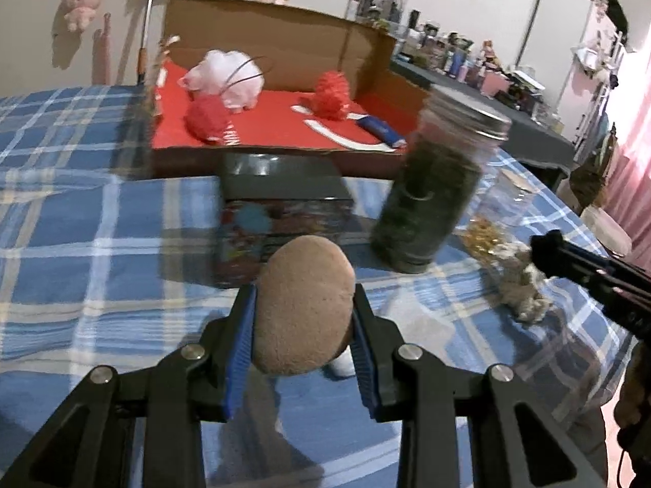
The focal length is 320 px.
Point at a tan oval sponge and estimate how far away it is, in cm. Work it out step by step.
Pixel: (306, 284)
Opposite edges: (256, 302), (351, 309)
Size in the image = sqrt((351 - 256)^2 + (309 - 302)^2) = 95 px
Real size: about 3.4 cm
Distance = focal length * real size / size in the image = 320 * 3.4 / 95 = 11.5 cm
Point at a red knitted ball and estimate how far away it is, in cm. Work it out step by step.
Pixel: (331, 95)
Opposite edges: (313, 95), (349, 95)
Size in the image = 349 - 313 = 36 px
Real size: about 4.9 cm
Distance = focal length * real size / size in the image = 320 * 4.9 / 36 = 43.6 cm
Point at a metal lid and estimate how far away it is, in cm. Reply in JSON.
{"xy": [454, 106], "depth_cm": 15.6}
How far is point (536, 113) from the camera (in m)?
1.25
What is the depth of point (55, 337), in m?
0.11
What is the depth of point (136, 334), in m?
0.13
